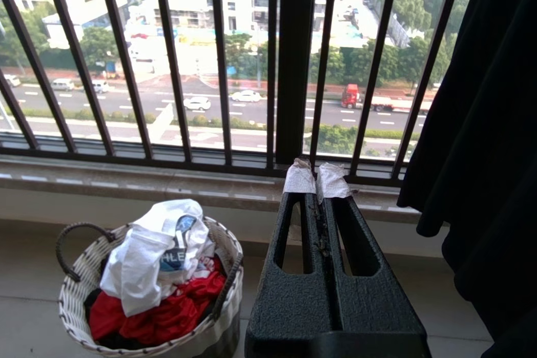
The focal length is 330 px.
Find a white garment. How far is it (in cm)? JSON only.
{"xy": [144, 272], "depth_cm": 58.6}
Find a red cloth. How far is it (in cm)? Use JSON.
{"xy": [158, 325], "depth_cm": 61.7}
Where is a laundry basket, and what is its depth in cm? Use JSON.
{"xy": [208, 343], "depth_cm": 69.0}
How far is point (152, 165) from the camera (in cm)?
106.2
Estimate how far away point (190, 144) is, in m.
1.058
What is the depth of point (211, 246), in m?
0.799
